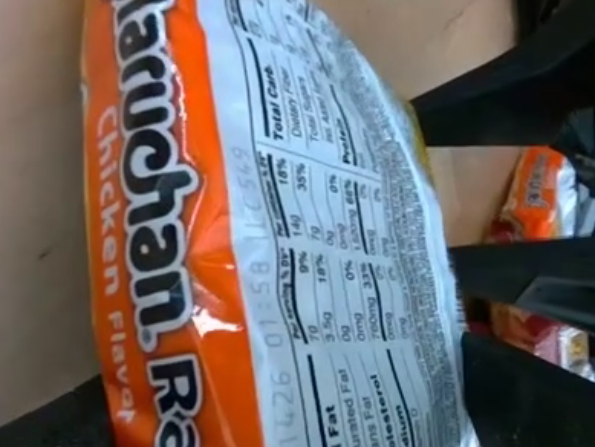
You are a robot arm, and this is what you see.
The left-right offset of the orange-yellow Maruchan packet located at [273, 285] with respect to the end effector is 1.1 cm to the left.
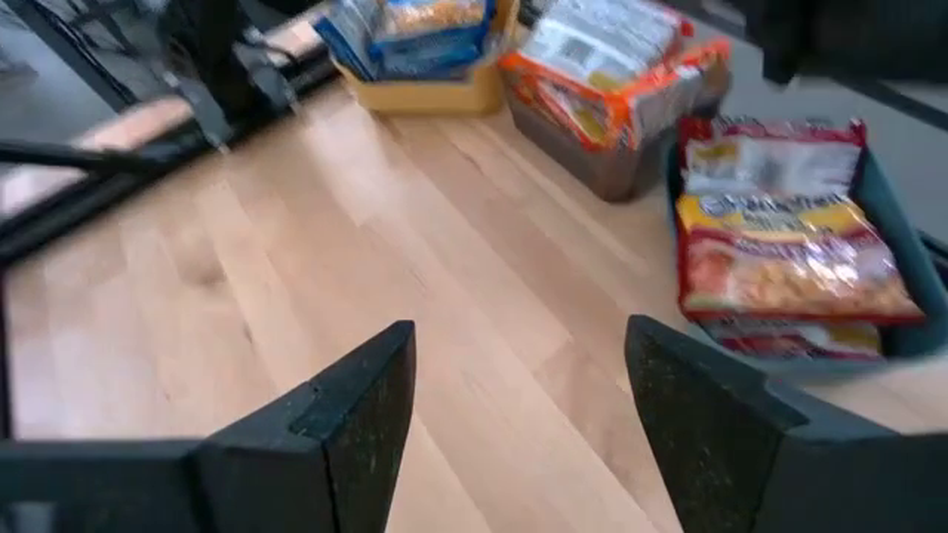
The left-right offset of the packet located at [785, 256] with respect to the end effector is 20.3 cm to the right.
